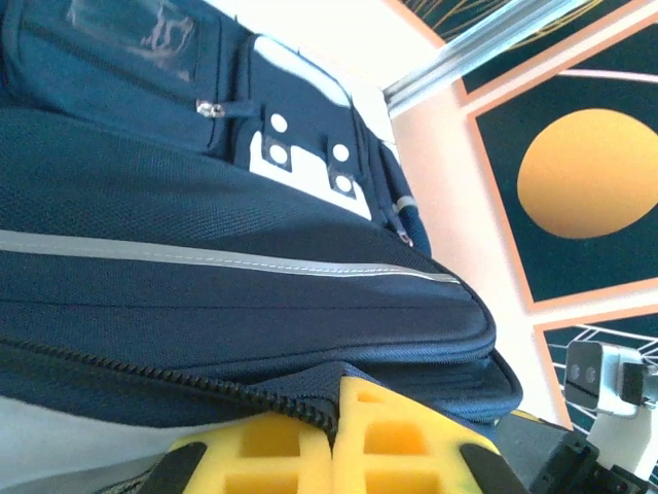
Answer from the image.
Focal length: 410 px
**Range to the point at 236,443, in centimeters? Tell me briefly.**
About 6.5 centimetres from the camera.

**distance camera the point at 375,75
I need it in centimeters. Tell me briefly.**
Roughly 69.2 centimetres.

**What's the range from the camera to the point at 288,448, in centimeters? Answer in a sentence.**
It's roughly 6.8 centimetres from the lens.

**Who is nearer to the camera, the point at 487,220 or the point at 55,35? Tell me briefly.**
The point at 55,35.

